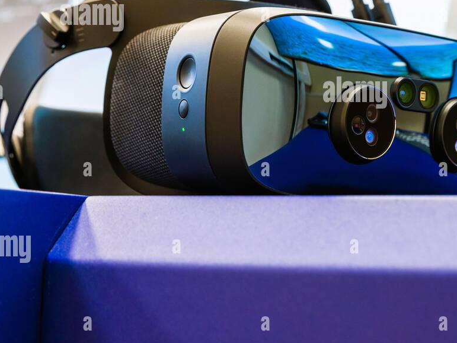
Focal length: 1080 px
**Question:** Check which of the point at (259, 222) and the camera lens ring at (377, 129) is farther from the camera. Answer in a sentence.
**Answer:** Measured from the camera, the farther of the point at (259, 222) and the camera lens ring at (377, 129) is the camera lens ring at (377, 129).

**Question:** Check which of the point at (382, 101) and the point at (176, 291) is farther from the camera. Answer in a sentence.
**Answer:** Measured from the camera, the farther of the point at (382, 101) and the point at (176, 291) is the point at (382, 101).

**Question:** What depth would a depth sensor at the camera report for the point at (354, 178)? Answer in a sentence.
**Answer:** Relative to the camera, the point at (354, 178) sits at a depth of 591 mm.

